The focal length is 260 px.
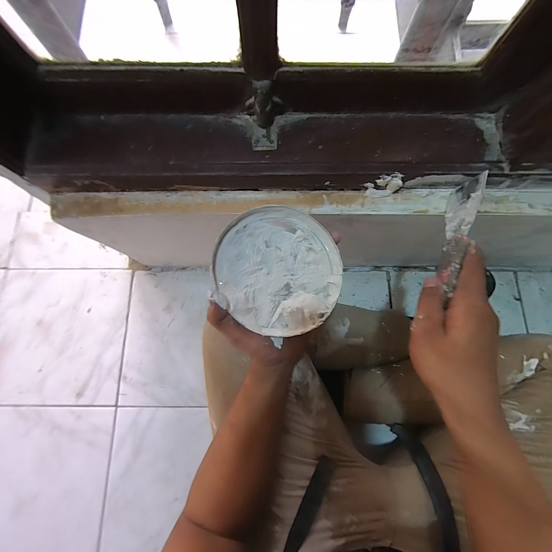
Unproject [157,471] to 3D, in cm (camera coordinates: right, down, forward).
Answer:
(-25.5, 41.9, 56.2)

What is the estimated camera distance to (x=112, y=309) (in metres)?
0.617

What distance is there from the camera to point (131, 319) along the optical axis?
61.4cm

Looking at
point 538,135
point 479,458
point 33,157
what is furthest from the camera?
point 33,157

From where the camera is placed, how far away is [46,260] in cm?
65.9

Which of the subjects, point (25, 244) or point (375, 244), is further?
point (25, 244)

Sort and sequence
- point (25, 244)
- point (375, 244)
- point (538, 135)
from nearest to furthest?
point (538, 135)
point (375, 244)
point (25, 244)

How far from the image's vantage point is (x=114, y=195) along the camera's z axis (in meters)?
0.360

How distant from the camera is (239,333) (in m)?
0.278

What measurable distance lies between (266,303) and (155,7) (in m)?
1.090

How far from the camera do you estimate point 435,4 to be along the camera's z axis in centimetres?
33.8

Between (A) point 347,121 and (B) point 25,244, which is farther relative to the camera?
(B) point 25,244

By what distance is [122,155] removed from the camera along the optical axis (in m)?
0.323

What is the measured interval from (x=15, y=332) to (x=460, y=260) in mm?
902

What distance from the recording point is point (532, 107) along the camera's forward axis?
287 millimetres

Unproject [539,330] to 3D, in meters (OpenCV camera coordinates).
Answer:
(0.628, 0.130, 0.623)

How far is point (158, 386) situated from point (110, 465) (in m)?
0.177

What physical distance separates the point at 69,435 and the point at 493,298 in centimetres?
100.4

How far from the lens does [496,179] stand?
340 millimetres

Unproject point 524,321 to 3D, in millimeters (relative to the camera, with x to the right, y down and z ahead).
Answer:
(587, 107, 618)

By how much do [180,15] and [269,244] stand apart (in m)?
1.063

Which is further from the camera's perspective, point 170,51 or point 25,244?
point 170,51

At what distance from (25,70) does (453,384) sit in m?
0.608
